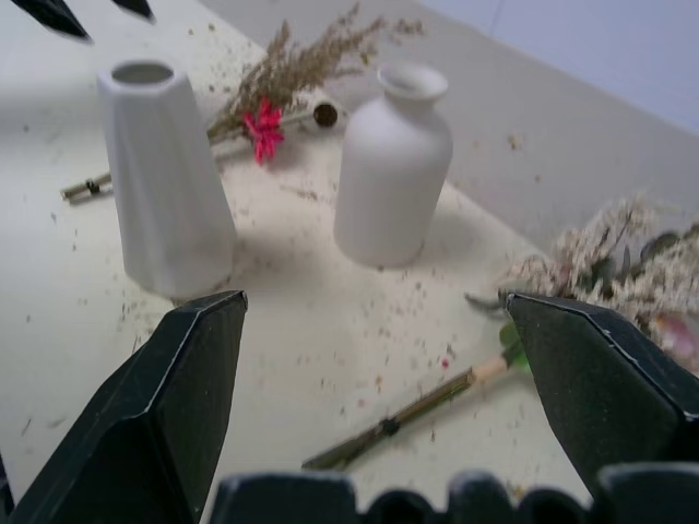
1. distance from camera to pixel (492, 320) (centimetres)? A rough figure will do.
33 cm
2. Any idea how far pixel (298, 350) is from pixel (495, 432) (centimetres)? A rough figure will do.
13 cm
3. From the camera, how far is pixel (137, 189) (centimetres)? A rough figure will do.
24 cm
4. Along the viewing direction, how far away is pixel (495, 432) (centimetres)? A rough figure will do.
27 cm
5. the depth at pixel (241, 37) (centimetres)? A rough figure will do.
63 cm
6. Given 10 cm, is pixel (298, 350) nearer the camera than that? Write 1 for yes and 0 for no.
0
